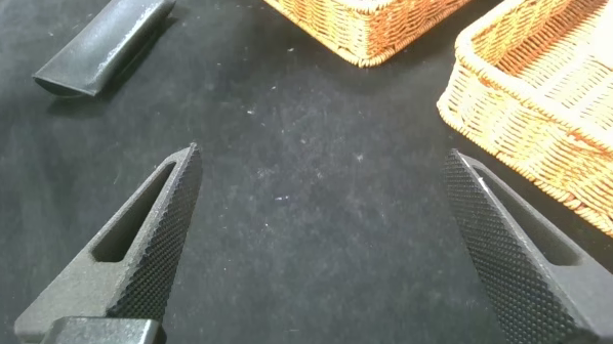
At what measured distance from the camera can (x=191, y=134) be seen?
12.41 inches

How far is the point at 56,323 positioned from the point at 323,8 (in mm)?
328

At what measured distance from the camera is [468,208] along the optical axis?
0.346ft

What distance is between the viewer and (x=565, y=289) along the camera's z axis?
7.0cm

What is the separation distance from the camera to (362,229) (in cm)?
24.9

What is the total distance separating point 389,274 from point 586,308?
0.556 feet

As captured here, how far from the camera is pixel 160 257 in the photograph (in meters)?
0.089

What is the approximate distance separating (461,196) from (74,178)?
1.098 ft

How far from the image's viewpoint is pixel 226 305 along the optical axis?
0.232 metres

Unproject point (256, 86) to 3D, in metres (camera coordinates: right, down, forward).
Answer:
(-0.050, -0.086, 0.336)

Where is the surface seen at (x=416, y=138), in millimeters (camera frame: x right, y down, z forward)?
(93, -28, 283)

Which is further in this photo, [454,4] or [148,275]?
[454,4]

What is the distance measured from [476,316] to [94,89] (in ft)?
1.288

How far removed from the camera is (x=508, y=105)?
22.8 centimetres

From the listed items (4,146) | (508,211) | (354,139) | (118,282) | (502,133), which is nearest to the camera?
(118,282)

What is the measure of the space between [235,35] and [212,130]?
137 millimetres

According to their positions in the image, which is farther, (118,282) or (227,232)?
(227,232)

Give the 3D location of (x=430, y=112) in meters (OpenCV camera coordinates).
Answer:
(0.109, -0.053, 0.296)

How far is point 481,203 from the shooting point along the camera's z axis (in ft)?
0.324

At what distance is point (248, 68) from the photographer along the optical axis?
0.352 metres

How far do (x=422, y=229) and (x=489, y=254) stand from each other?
15.4 cm

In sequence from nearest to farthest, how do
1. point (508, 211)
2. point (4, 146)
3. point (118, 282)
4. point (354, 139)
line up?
1. point (118, 282)
2. point (508, 211)
3. point (354, 139)
4. point (4, 146)

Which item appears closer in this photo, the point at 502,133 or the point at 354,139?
the point at 502,133
